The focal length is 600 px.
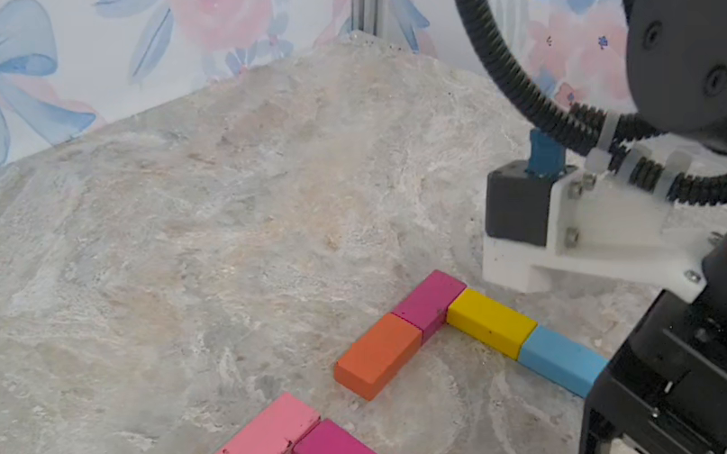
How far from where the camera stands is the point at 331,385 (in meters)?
0.379

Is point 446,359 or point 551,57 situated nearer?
point 446,359

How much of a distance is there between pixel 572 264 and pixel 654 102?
0.332 ft

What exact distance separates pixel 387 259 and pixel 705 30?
0.356 meters

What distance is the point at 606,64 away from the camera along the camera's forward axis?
72.2 centimetres

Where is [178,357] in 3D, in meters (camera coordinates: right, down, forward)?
(-0.120, 0.082, 0.396)

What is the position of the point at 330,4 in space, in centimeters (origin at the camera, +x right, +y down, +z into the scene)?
(-4.0, -26.0, 85.8)

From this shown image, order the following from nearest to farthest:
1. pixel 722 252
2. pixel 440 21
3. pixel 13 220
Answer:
pixel 722 252, pixel 13 220, pixel 440 21

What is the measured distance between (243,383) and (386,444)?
0.100 meters

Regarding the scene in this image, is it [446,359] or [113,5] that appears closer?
[446,359]

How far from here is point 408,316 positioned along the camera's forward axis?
0.411m

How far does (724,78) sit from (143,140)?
0.558 m

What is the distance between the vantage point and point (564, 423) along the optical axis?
0.358m

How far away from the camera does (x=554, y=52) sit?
0.759 metres

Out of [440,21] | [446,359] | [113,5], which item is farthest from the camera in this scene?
[440,21]

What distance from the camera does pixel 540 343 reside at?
1.297ft

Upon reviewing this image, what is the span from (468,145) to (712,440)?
46.7 centimetres

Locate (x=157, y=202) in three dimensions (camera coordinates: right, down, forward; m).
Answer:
(-0.172, -0.014, 0.531)

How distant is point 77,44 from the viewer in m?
0.618

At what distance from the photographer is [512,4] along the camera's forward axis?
77.4 cm

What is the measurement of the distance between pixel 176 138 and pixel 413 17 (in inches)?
15.76

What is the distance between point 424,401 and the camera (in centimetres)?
37.1
